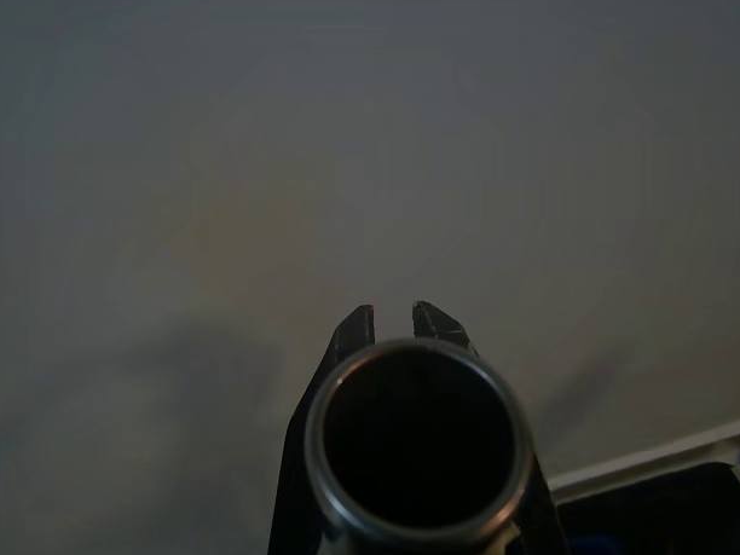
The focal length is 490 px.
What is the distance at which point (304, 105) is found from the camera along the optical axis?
0.614ft

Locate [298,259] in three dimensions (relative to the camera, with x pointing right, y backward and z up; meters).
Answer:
(-0.035, -0.237, 0.009)

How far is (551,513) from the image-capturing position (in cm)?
6.9

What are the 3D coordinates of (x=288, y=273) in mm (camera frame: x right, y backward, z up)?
(-41, -242, 2)

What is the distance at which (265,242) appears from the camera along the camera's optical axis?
22.7 centimetres

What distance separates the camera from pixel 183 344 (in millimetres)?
260

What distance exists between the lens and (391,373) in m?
0.070

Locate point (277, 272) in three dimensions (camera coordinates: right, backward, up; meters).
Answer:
(-0.046, -0.240, 0.002)

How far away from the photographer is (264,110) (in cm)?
18.6

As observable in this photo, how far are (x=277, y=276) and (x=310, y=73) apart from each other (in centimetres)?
10.1

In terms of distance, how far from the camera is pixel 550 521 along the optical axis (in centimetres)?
6.8

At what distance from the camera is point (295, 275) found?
0.799ft

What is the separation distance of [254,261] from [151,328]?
6.9 centimetres

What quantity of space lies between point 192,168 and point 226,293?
0.071 metres

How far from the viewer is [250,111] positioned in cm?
18.4
